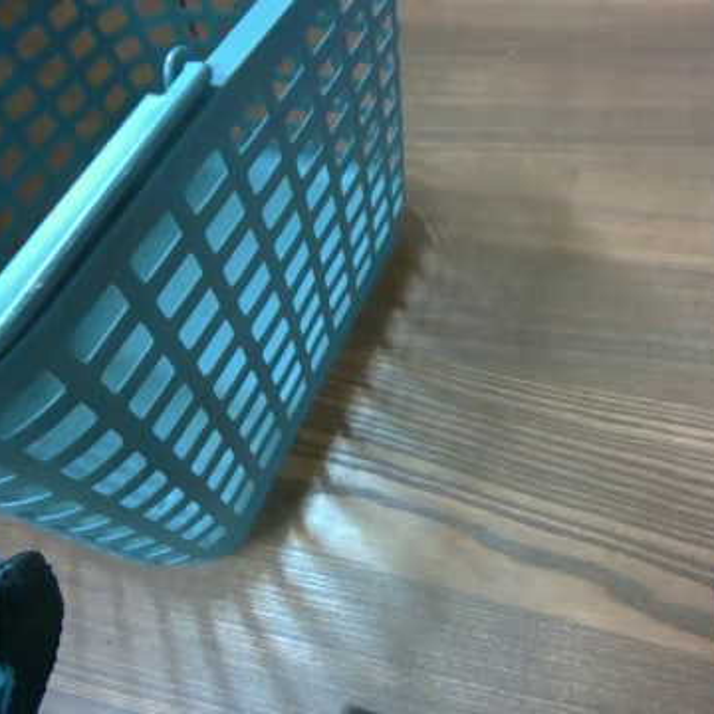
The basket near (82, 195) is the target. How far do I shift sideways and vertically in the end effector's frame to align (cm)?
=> Move 9.0 cm to the left and 3.3 cm up.
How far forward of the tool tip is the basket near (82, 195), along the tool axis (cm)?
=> Looks like 11.6 cm.
